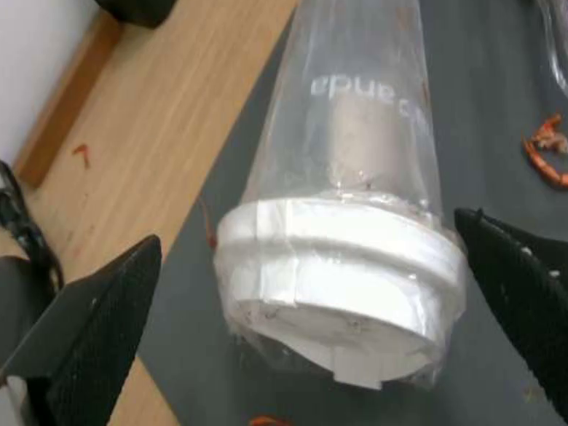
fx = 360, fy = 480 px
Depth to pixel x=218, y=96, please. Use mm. Approx. 275 mm.
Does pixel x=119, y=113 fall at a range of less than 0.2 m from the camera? No.
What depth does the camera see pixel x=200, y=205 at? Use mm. Approx. 253 mm.
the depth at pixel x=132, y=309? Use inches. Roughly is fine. Approx. 4 in.
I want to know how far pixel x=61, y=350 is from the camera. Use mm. Approx. 69 mm.
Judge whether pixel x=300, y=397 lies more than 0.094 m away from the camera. Yes.
